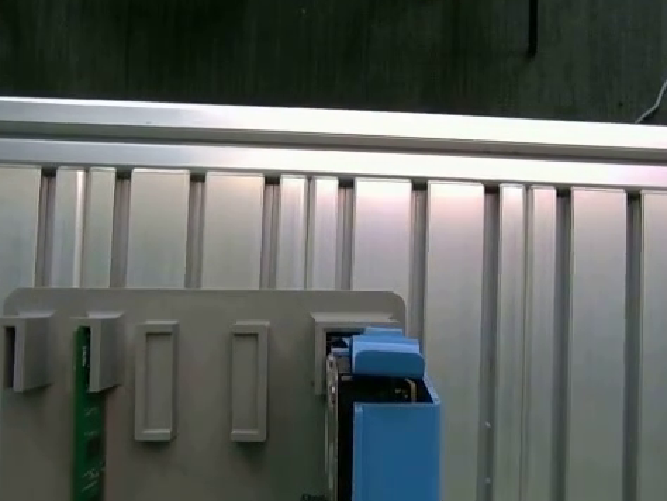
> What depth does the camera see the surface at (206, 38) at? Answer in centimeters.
About 117.2 cm
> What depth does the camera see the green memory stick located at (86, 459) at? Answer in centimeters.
About 25.9 cm
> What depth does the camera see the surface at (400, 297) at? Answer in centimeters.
About 29.3 cm
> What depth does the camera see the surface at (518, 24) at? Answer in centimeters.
About 119.4 cm
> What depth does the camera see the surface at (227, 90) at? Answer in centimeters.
About 116.0 cm
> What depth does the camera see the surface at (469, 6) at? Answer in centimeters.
About 119.4 cm
